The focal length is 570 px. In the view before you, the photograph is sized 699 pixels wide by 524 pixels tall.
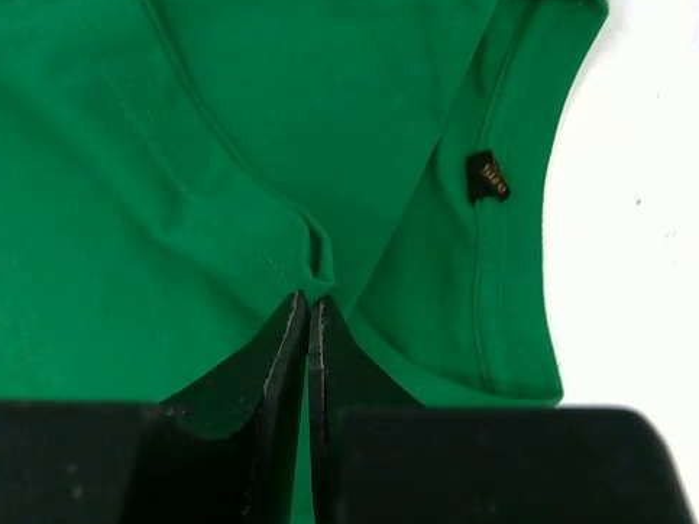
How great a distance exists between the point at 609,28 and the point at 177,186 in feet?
0.526

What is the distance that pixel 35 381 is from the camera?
0.694 ft

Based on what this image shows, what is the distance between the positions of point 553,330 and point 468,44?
0.343ft

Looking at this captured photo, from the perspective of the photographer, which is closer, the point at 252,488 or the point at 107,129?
the point at 252,488

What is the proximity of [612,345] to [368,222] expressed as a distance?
0.098 metres

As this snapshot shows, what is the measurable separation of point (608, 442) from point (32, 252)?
21.9 centimetres

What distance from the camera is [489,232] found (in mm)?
198

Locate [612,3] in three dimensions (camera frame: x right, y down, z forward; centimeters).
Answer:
(9.2, -9.0, 19.7)

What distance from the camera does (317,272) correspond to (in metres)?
0.181

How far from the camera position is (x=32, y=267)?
20.8 centimetres

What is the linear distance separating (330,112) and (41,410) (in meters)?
0.175

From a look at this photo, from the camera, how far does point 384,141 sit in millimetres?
196

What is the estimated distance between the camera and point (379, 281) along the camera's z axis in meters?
0.201

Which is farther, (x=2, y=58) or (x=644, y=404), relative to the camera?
(x=644, y=404)

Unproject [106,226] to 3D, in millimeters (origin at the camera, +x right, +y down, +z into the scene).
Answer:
(-90, -13, 206)

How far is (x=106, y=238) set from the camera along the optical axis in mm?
206

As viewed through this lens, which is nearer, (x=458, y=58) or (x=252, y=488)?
(x=252, y=488)

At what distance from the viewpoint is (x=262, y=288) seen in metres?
0.190

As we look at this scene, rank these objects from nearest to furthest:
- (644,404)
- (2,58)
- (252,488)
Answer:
(252,488) < (2,58) < (644,404)

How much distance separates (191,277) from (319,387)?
0.127 meters

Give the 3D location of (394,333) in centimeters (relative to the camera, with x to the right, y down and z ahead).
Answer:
(1.6, 2.5, 20.3)

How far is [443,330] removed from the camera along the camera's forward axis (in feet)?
0.661

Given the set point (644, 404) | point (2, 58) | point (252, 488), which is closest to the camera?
point (252, 488)
